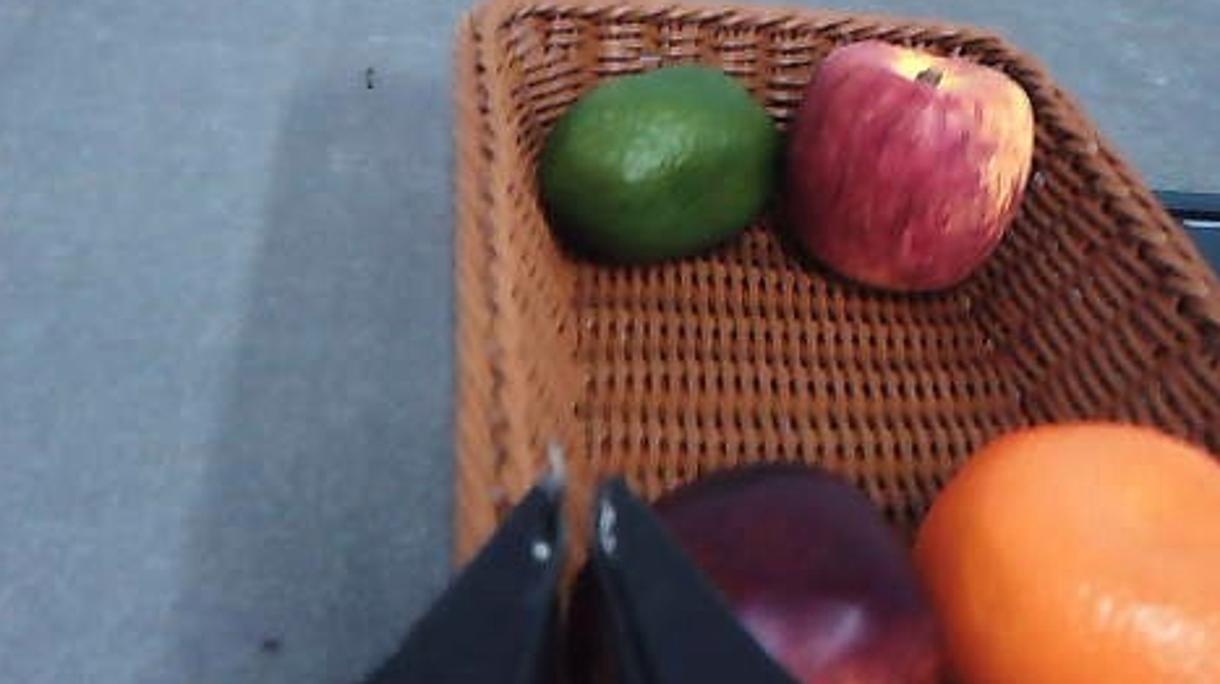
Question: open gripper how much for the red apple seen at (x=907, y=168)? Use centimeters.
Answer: 6.8 cm

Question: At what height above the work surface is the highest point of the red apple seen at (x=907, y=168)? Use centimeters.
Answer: 8.2 cm

